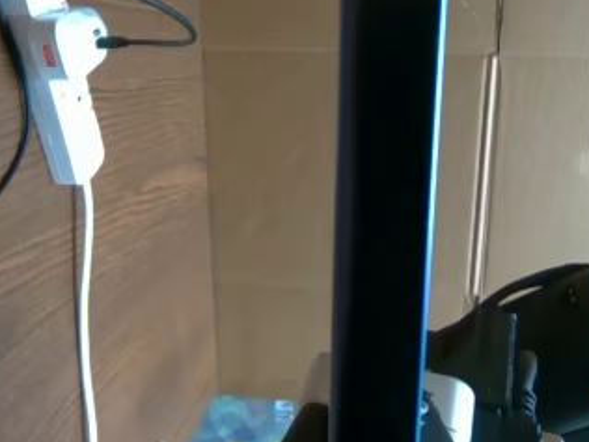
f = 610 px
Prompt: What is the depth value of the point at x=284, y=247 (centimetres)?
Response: Close to 101.3 cm.

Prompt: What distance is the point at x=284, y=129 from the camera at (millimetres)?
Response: The depth is 958 mm.

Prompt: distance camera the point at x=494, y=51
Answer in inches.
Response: That's 34.1 in.

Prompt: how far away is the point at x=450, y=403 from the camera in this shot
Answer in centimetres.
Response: The depth is 14.2 cm.

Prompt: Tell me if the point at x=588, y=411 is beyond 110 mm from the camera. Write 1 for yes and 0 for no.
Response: 1

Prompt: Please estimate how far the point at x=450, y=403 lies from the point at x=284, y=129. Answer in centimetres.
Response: Roughly 83.8 cm.

